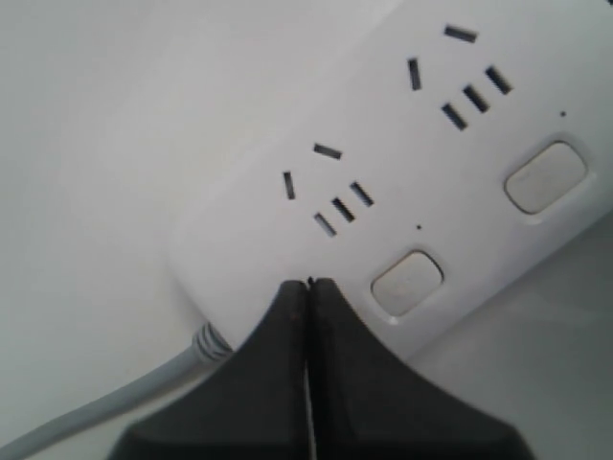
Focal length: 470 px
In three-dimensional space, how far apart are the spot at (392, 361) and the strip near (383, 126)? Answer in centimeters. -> Close to 5.5 centimeters.
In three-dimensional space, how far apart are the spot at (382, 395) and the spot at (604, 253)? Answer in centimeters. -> Close to 9.9 centimeters.
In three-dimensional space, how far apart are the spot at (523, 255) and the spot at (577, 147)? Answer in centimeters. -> Close to 2.7 centimeters.
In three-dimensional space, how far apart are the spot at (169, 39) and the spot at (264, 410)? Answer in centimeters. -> Close to 12.1 centimeters.
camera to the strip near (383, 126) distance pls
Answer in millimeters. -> Roughly 111 millimeters.
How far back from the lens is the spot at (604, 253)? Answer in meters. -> It's roughly 0.133 meters from the lens.
